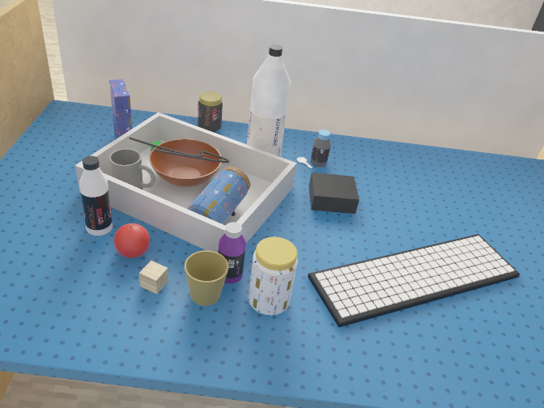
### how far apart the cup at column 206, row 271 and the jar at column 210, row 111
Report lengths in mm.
about 556 mm

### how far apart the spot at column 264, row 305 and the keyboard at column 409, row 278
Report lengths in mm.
about 311 mm

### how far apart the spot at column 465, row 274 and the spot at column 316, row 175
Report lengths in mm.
about 401 mm

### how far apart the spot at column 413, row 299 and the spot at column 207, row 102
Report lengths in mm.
about 731 mm

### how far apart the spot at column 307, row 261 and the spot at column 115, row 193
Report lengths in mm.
about 435 mm

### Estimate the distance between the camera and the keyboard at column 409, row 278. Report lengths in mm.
about 1021 mm

